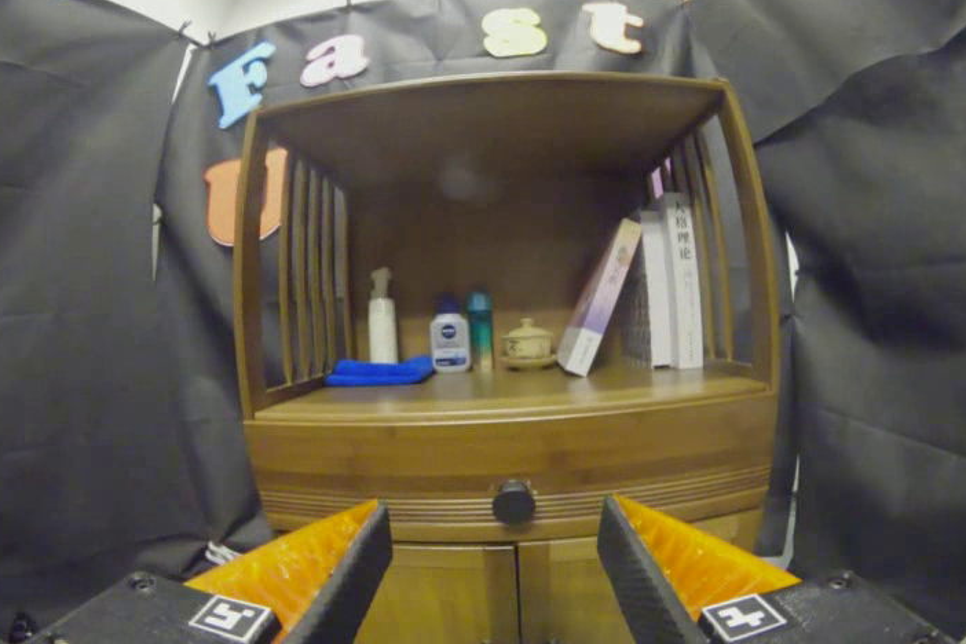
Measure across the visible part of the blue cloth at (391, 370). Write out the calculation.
Real size ≈ 15.3 cm
Opposite edges: (327, 374), (432, 369)
Apparent size = √((432 - 327)² + (374 - 369)²) = 105 px
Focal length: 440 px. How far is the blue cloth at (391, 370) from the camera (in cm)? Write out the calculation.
Depth = focal length · real size / apparent size = 440 · 15.3 / 105 = 64.1 cm
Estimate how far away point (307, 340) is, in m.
0.566
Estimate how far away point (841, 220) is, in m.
0.660
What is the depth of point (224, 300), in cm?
104.5
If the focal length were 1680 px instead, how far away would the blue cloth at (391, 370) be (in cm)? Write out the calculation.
Depth = focal length · real size / apparent size = 1680 · 15.3 / 105 = 244.8 cm
